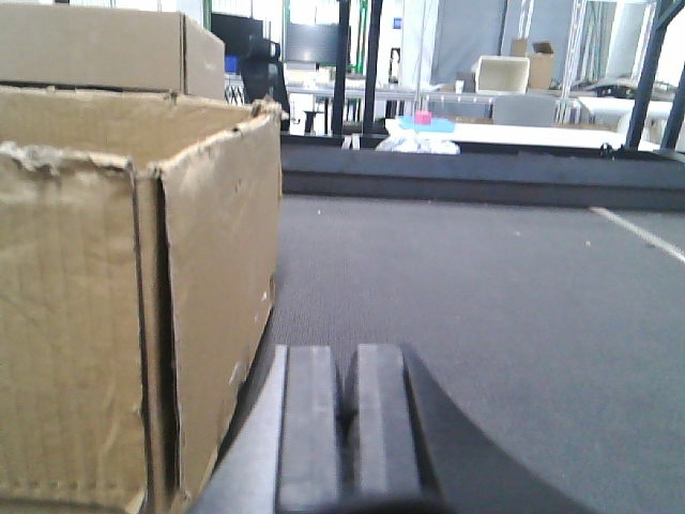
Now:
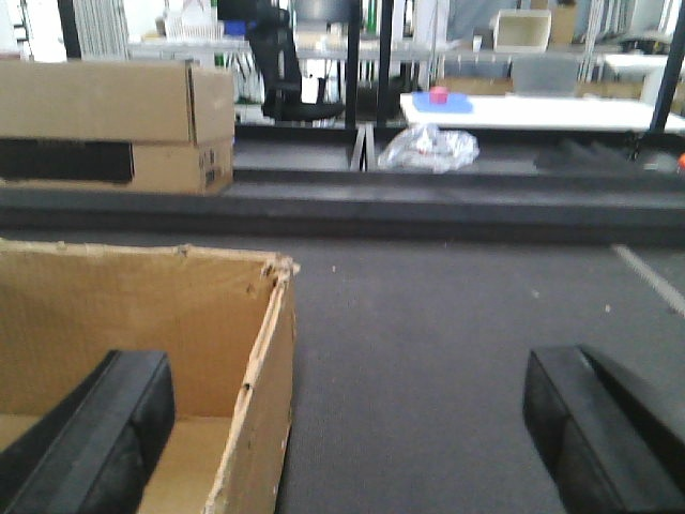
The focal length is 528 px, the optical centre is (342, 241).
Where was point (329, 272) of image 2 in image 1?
[314, 214]
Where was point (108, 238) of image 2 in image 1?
hidden
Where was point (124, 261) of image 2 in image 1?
[113, 108]
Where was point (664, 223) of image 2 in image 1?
[640, 185]
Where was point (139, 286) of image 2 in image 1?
[126, 136]
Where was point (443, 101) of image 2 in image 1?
[427, 122]
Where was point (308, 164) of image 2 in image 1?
hidden
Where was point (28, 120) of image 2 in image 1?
[21, 63]
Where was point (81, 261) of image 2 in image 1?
[70, 106]
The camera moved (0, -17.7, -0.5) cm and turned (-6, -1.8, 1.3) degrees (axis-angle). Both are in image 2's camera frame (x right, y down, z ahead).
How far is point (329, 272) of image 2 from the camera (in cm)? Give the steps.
Match in image 1: (314, 214)
Lens distortion: small
Without the rotation = (314, 214) rotated by (6, 1.8, -1.3) degrees = (329, 159)
Parallax in y = 159 − 272 = -113 px
Pixels from centre = 159 − 241 = -82 px
Depth = (focal length × move down − pixels from centre × move ahead) / parallax = (528 × (-17.7) − (-82) × (-0.5)) / (-113) = (-9345.6 − 41) / (-113) = -9386.6 / (-113) = 83.1 cm
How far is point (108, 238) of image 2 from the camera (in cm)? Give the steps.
Match in image 1: hidden, so can't triangulate
Depth ≈ 91.9 cm
